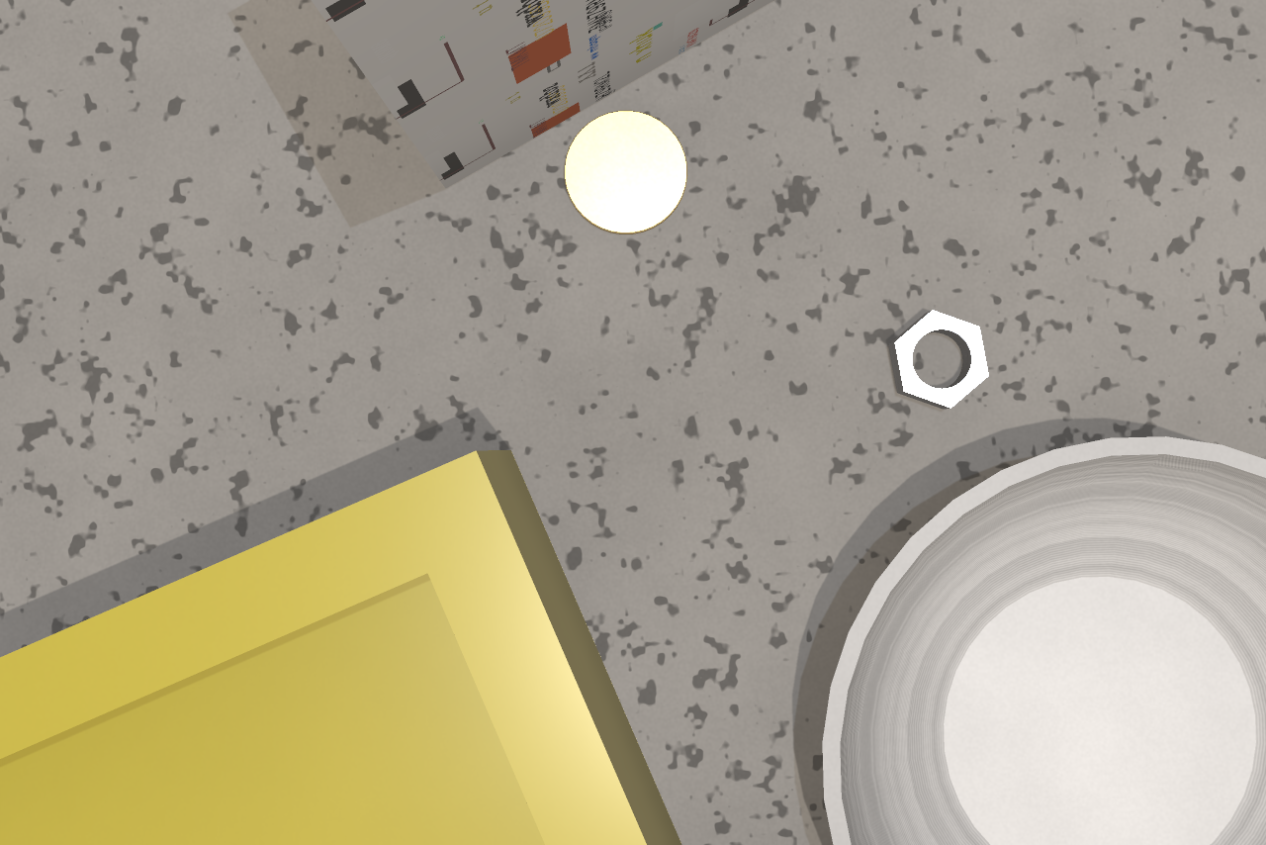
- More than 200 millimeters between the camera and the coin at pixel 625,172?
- yep
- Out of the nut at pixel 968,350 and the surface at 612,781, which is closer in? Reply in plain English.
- Measured from the camera, the closer of the nut at pixel 968,350 and the surface at 612,781 is the surface at 612,781.
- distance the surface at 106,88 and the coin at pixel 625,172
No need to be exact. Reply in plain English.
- The distance from the surface at 106,88 to the coin at pixel 625,172 is 100 millimeters.
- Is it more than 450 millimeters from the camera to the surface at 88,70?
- nope
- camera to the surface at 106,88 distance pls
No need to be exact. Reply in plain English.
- Seen from the camera, the surface at 106,88 lies at a depth of 335 millimeters.
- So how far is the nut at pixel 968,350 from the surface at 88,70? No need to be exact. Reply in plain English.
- Straight-line distance, the nut at pixel 968,350 to the surface at 88,70: 174 millimeters.
